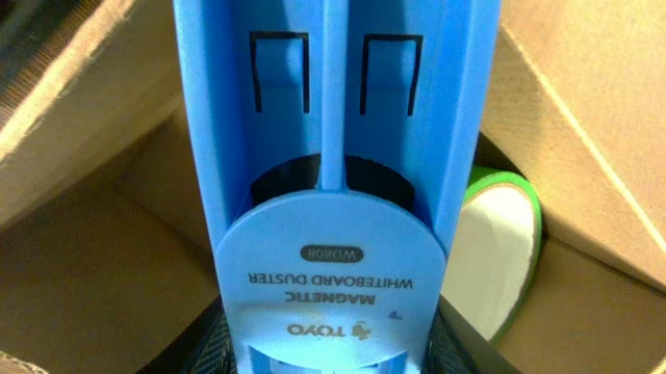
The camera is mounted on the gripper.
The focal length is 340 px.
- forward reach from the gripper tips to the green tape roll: 5.6 centimetres
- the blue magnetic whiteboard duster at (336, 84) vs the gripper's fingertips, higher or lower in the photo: higher
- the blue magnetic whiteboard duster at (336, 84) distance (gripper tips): 6.6 centimetres
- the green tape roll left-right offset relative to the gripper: right: 7.5 centimetres
